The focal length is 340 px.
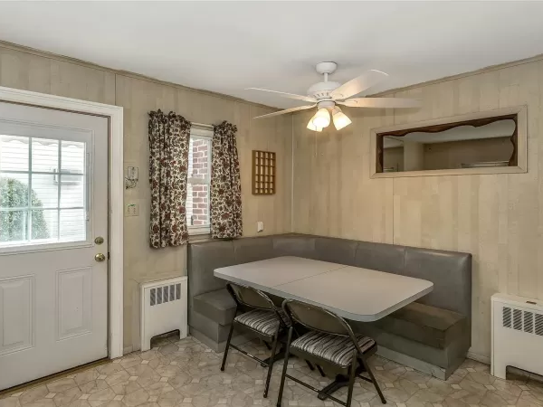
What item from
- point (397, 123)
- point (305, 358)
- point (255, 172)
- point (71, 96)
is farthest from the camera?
point (255, 172)

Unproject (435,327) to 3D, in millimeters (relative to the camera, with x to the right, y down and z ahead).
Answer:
(1212, 922, 2574)

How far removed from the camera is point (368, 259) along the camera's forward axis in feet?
11.3

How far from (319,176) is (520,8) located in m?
2.45

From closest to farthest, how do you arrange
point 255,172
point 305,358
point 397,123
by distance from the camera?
point 305,358
point 397,123
point 255,172

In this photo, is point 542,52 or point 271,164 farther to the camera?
point 271,164

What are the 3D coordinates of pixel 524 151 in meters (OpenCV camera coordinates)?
(1.97, -0.41, 2.75)

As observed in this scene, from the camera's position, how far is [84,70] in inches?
106

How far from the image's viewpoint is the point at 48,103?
2.51m

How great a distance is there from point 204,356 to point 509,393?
2.33 meters

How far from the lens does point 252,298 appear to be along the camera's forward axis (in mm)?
2492

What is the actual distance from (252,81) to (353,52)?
3.42 ft

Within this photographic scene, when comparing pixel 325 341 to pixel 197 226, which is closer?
pixel 325 341

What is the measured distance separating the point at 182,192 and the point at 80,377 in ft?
5.66

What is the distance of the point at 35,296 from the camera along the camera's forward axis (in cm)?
250

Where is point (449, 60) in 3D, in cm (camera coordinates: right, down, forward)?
(138, -112, 272)

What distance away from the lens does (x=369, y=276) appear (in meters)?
2.73

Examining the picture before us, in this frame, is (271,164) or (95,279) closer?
(95,279)

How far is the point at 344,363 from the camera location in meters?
2.05

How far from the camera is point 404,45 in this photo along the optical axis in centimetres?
245

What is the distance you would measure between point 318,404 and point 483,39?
107 inches

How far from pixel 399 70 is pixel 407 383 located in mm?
2502

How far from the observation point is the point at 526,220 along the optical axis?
2.75 metres
